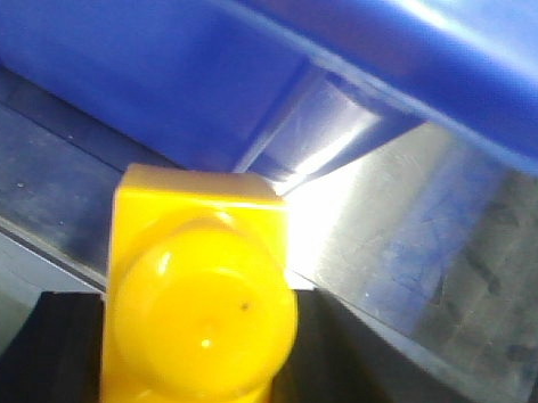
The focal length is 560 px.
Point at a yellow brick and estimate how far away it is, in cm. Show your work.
Position in the image: (201, 315)
Edges: (105, 318), (295, 332)
Size in the image = sqrt((295 - 105)^2 + (332 - 318)^2) = 191 px
Physical size: about 3.0 cm
Distance = focal length * physical size / size in the image = 560 * 3.0 / 191 = 8.8 cm
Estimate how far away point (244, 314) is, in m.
0.08
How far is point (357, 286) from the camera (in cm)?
23.1
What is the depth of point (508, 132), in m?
0.07
